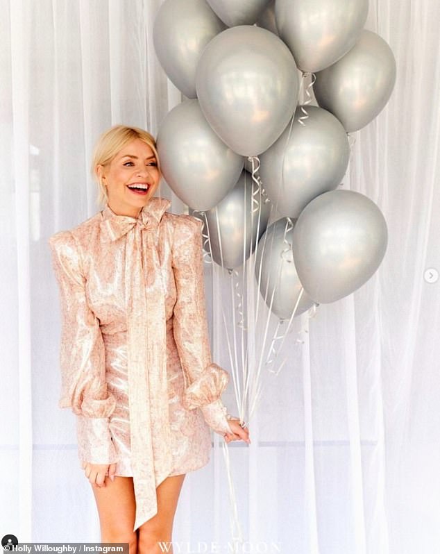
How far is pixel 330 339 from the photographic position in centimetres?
212

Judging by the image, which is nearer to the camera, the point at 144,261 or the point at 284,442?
the point at 144,261

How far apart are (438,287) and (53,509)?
1.36 m

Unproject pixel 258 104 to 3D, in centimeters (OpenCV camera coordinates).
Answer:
(8, -36, 143)

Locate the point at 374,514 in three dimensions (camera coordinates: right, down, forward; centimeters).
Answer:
(48, 73, 212)

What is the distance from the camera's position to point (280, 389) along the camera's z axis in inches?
84.4

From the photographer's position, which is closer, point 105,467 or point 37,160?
point 105,467

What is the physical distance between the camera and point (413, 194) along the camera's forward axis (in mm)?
2090

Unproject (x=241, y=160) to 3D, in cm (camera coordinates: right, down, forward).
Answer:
(5, -28, 164)

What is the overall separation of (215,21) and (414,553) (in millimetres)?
1679

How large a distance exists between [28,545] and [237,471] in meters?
0.67

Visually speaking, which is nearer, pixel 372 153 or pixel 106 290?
pixel 106 290

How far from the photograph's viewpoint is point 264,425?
2139mm

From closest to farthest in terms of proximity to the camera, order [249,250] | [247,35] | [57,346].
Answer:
[247,35]
[249,250]
[57,346]

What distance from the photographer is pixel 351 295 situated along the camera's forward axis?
6.76 ft

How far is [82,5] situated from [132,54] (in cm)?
20

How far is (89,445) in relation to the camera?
1651 mm

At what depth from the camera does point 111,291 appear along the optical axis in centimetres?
166

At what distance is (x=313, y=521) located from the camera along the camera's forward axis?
6.84 feet

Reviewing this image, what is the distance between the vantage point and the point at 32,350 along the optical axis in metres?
2.08

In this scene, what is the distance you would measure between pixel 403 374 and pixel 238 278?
60 centimetres

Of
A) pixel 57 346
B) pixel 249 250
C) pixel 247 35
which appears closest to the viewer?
pixel 247 35

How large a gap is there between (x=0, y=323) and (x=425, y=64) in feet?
4.93
